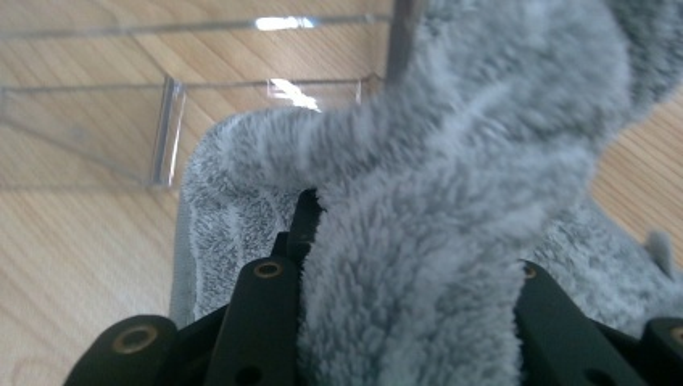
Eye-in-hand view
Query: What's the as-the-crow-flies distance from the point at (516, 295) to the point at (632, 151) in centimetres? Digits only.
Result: 9.1
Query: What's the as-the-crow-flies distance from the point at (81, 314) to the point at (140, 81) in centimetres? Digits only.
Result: 8.9
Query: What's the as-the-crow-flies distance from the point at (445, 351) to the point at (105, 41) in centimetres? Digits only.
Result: 17.1
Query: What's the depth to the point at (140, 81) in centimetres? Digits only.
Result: 14.0
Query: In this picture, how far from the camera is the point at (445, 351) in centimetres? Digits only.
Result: 6.1
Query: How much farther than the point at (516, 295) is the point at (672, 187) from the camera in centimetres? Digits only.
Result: 4.9
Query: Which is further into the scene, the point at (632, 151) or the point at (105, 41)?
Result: point at (105, 41)
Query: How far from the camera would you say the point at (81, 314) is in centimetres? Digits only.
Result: 11.7
